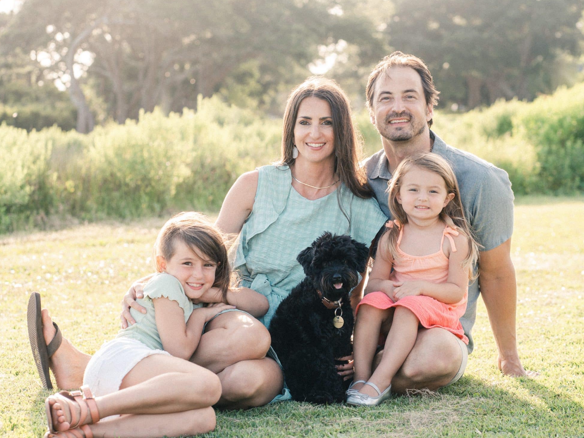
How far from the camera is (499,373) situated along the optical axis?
13.1ft

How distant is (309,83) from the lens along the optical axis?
383cm

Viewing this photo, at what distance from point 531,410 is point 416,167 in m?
1.53

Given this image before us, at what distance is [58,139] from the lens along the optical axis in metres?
14.6

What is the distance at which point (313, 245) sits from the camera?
3.33m

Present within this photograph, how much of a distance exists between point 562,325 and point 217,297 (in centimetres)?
336

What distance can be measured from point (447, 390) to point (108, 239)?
21.8 feet

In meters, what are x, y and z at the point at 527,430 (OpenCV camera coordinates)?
(1.18, 1.06, 2.95)

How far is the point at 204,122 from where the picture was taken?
46.6ft

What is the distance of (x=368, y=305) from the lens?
350 cm

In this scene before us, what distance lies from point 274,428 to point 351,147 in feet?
6.01

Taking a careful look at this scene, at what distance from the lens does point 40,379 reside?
144 inches

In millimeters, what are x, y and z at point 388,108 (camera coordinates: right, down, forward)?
(673, -771, 4091)

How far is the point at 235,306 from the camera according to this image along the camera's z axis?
139 inches

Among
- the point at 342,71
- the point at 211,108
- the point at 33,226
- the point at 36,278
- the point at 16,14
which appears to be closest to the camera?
the point at 36,278

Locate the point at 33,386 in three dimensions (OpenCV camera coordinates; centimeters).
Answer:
(-160, 103, 360)

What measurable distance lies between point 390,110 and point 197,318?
1.95 metres

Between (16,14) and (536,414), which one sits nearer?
(536,414)

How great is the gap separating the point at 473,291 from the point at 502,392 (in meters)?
0.75

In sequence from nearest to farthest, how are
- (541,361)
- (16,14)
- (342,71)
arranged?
(541,361) → (16,14) → (342,71)

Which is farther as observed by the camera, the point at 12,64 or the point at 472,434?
the point at 12,64

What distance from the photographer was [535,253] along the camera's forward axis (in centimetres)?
879
